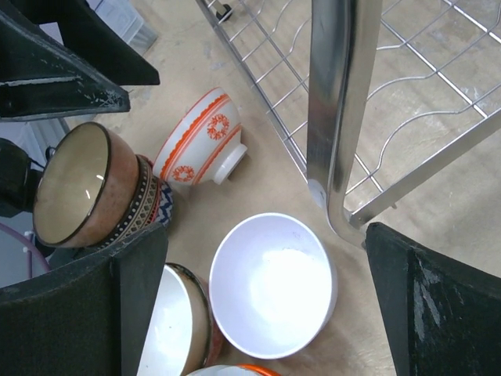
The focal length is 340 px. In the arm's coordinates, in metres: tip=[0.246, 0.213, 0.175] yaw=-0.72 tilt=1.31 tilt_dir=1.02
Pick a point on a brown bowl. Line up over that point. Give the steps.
Brown bowl: at (84, 193)
Where the gripper would land: (371, 272)
Error right in the image: about -0.276 m
Error up in the image: about 0.092 m
Image right, in the arm's axes = (cos(yaw), sin(yaw)) = (cos(-0.72), sin(-0.72)) = (0.752, -0.659)
Image up, in the arm's axes = (-sin(yaw), cos(yaw)) = (0.659, 0.752)
Move = error right * image right + error up * image up = -0.276 * (0.752, -0.659) + 0.092 * (0.659, 0.752) = (-0.147, 0.251) m
New position = tip + move = (0.246, 0.213) + (-0.147, 0.251) = (0.099, 0.464) m
Length of the move = sqrt((-0.147)^2 + 0.251^2) = 0.291 m
Already lined up (within 0.02 m)? 0.291 >= 0.02, so no
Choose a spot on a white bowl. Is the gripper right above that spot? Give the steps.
White bowl: at (274, 276)
Where the gripper would land: (371, 272)
Error right in the image: about -0.088 m
Error up in the image: about 0.002 m
Image right, in the arm's axes = (cos(yaw), sin(yaw)) = (cos(-0.72), sin(-0.72)) = (0.752, -0.659)
Image up, in the arm's axes = (-sin(yaw), cos(yaw)) = (0.659, 0.752)
Move = error right * image right + error up * image up = -0.088 * (0.752, -0.659) + 0.002 * (0.659, 0.752) = (-0.065, 0.059) m
New position = tip + move = (0.246, 0.213) + (-0.065, 0.059) = (0.181, 0.272) m
Length of the move = sqrt((-0.065)^2 + 0.059^2) = 0.088 m
Lined up (within 0.02 m)? 0.088 >= 0.02, so no
